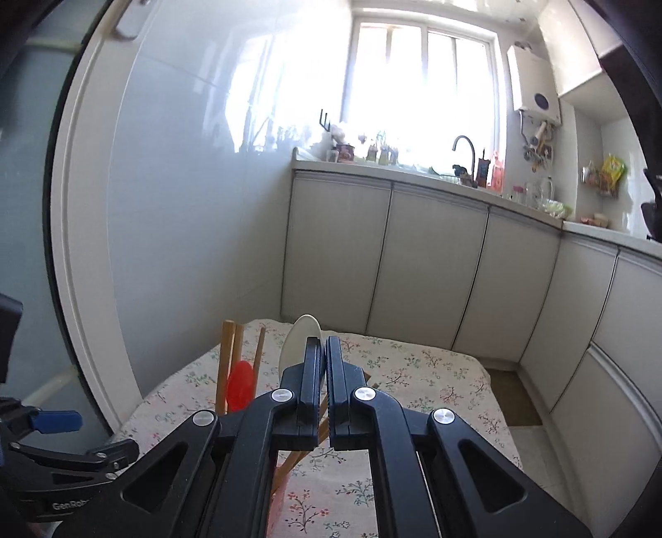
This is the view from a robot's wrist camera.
Which is further off, the point at 284,254 or the point at 364,81? Answer: the point at 364,81
In terms of depth, which comes first from the camera: the point at 140,243 or the point at 491,140? Answer: the point at 140,243
How far into the scene is the point at 384,135, counting from the camera? Answer: 1.38 m
How far away does the point at 269,207 sit from the point where this was shot? Answer: 0.86 m
